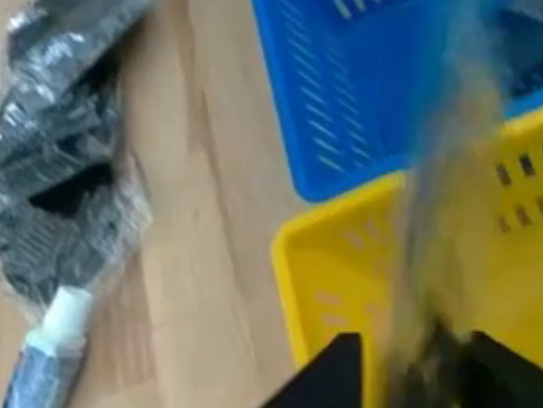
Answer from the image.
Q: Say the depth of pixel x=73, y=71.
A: About 13.0 in
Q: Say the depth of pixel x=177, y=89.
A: About 12.5 in
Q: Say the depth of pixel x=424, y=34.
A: About 9.9 in
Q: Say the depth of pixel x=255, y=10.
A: About 8.8 in
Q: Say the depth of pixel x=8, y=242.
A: About 13.1 in
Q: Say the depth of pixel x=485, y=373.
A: About 3.3 in
